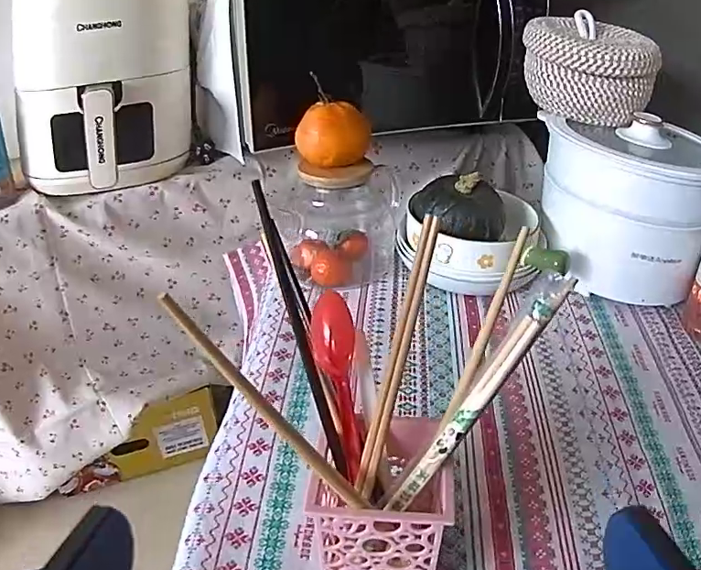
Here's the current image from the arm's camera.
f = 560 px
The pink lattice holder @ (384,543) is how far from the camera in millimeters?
around 282 millimetres
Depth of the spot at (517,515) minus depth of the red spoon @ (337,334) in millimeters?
around 71 millimetres
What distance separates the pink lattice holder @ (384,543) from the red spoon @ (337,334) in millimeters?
around 117 millimetres
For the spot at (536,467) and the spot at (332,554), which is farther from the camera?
the spot at (536,467)
